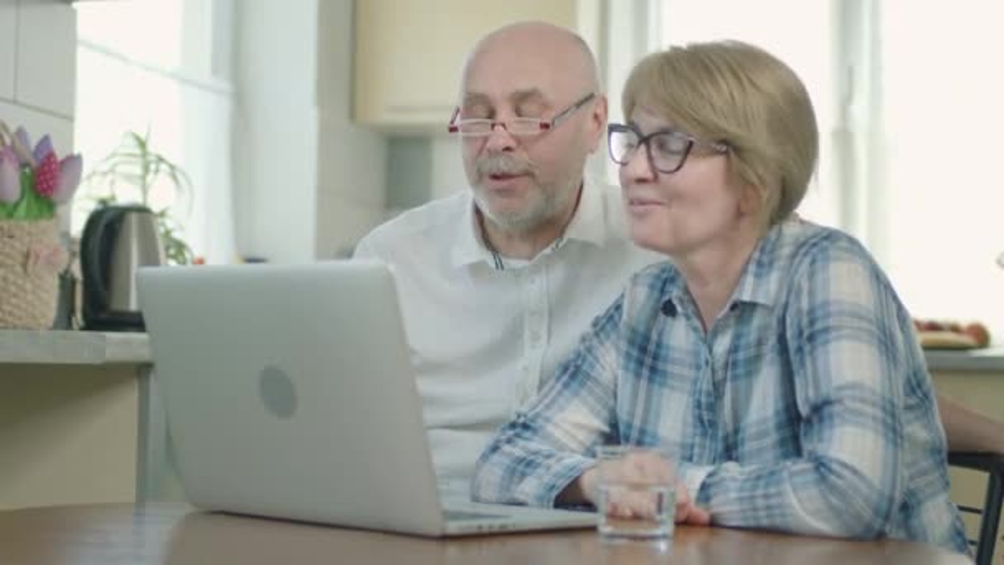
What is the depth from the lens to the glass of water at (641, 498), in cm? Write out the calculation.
Edges: (635, 447), (636, 539)
True size across the line of sight ≈ 7.1 cm
Size in pixels = √((636 − 635)² + (539 − 447)²) = 92 px
Focal length ≈ 1620 px
Depth = focal length × true size ÷ size in pixels = 1620 × 7.1 ÷ 92 = 125.0 cm
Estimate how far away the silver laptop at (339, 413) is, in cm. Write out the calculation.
Edges: (139, 273), (594, 525)
True size across the line of sight ≈ 42.1 cm
Size in pixels = √((594 − 139)² + (525 − 273)²) = 520 px
Depth = focal length × true size ÷ size in pixels = 1620 × 42.1 ÷ 520 = 131.2 cm
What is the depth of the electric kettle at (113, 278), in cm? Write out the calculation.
Edges: (121, 204), (121, 330)
True size across the line of sight ≈ 20.8 cm
Size in pixels = 330 − 204 = 126 px
Depth = focal length × true size ÷ size in pixels = 1620 × 20.8 ÷ 126 = 267.4 cm
